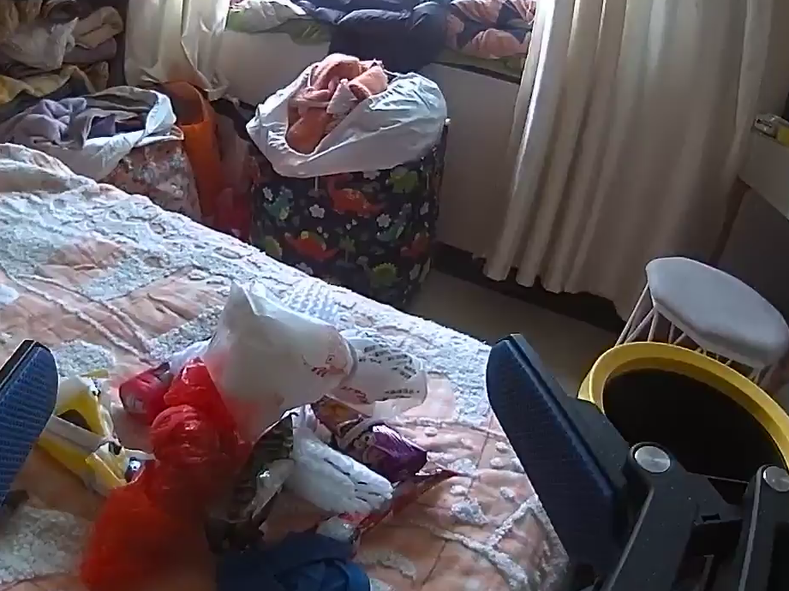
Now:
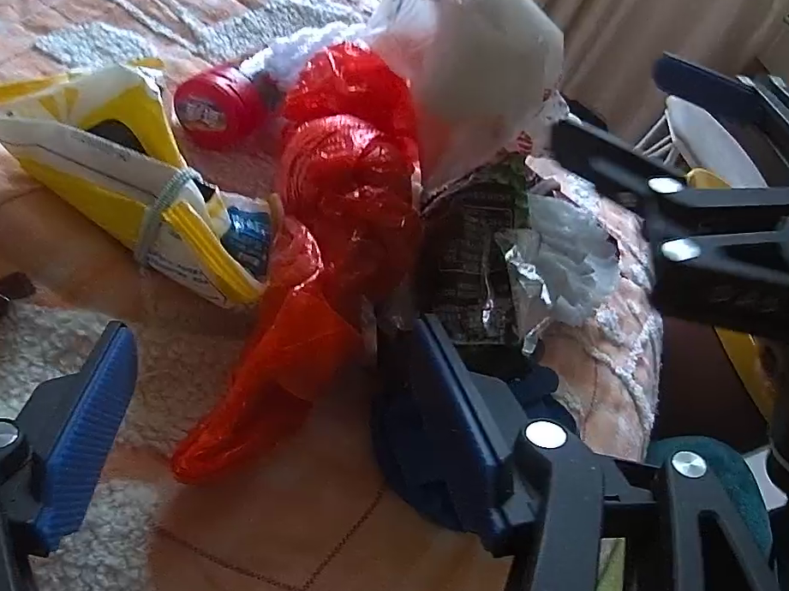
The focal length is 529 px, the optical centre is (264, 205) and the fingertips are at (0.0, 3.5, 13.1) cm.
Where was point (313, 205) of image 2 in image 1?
[155, 456]
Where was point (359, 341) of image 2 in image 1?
[176, 522]
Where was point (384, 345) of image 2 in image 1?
[207, 528]
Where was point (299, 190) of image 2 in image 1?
[151, 448]
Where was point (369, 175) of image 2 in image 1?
[178, 438]
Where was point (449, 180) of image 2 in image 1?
[260, 432]
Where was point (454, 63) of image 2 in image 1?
[239, 369]
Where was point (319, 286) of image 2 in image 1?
[141, 491]
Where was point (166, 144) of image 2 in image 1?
[98, 424]
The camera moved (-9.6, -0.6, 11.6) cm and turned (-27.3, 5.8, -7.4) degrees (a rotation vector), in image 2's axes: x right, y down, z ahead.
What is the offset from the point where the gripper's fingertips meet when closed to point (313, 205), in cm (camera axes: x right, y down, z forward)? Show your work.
Match in image 1: (155, 456)
Lens distortion: too large to triangulate
Depth by eye ~ 13.0 cm
Right of the camera = (x - centre x) * depth / focal length = (313 - 264) * 13.0 / 529 = 1.2 cm
Down from the camera = (y - centre y) * depth / focal length = (205 - 205) * 13.0 / 529 = 0.0 cm
From the fingertips = (right, down, depth) - fingertips = (1.2, 0.0, 13.0) - (0.0, 3.5, 13.1) = (1.2, -3.5, -0.1) cm
Between the fingers? no
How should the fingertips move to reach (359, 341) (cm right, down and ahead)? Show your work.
Match in image 1: (176, 522)
Lens distortion: too large to triangulate
Depth by eye ~ 11.6 cm
Right of the camera = (x - centre x) * depth / focal length = (359 - 264) * 11.6 / 529 = 2.1 cm
Down from the camera = (y - centre y) * depth / focal length = (341 - 205) * 11.6 / 529 = 3.0 cm
From the fingertips = (right, down, depth) - fingertips = (2.1, 3.0, 11.6) - (0.0, 3.5, 13.1) = (2.1, -0.5, -1.5) cm
Between the fingers? maybe
